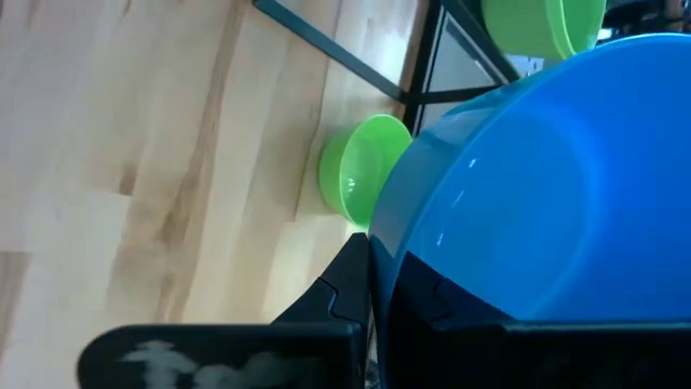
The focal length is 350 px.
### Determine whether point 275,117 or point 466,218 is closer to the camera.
Point 466,218.

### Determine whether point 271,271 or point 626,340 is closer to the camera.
Point 626,340.

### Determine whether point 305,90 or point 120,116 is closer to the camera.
Point 120,116.

